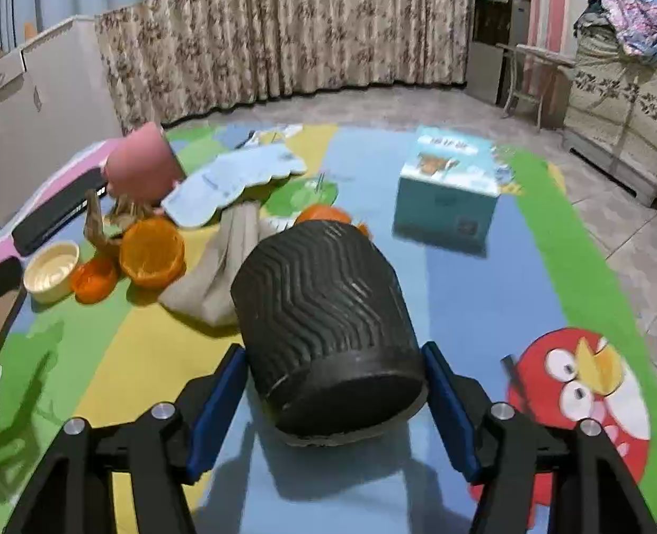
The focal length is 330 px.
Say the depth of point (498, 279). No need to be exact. 0.2 m
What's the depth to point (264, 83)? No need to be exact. 2.0 m
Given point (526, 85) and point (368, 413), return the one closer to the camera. Point (368, 413)
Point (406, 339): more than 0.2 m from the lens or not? No
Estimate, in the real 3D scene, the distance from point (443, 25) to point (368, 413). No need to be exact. 2.9 m
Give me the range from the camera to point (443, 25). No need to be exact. 2.0 m
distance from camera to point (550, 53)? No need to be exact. 1.5 m
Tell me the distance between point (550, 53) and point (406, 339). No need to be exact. 2.5 m
